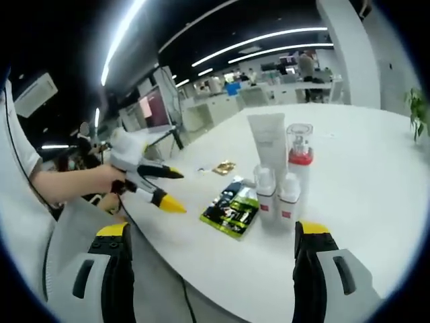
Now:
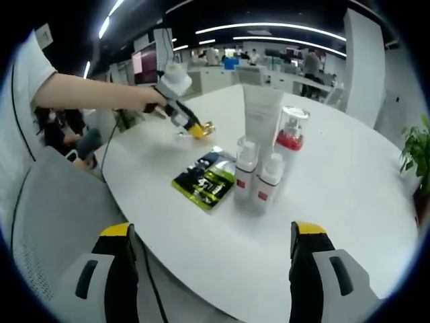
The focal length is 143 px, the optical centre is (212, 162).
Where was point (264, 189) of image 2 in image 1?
[286, 208]
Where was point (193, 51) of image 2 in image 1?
[195, 84]
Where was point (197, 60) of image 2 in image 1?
[200, 93]
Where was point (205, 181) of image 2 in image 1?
[232, 211]
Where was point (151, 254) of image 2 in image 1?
[188, 285]
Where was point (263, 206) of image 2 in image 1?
[289, 223]
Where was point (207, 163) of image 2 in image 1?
[231, 193]
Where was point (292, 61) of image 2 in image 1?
[288, 69]
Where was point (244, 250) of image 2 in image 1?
[277, 267]
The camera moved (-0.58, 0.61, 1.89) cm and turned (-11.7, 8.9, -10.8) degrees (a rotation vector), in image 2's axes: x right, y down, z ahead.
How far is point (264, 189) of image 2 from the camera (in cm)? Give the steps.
Same point in image 1: (286, 208)
Lens distortion: too large to triangulate
Estimated depth ≈ 19.0 cm
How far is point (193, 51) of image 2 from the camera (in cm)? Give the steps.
Same point in image 1: (195, 84)
Lens distortion: too large to triangulate
Estimated depth ≈ 398.3 cm
